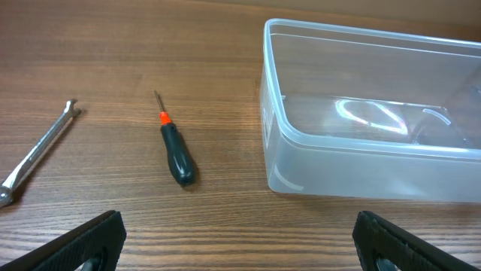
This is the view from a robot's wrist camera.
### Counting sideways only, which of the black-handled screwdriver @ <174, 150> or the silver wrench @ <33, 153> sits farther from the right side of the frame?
the silver wrench

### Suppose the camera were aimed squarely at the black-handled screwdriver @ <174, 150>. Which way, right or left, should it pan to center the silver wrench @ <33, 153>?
left

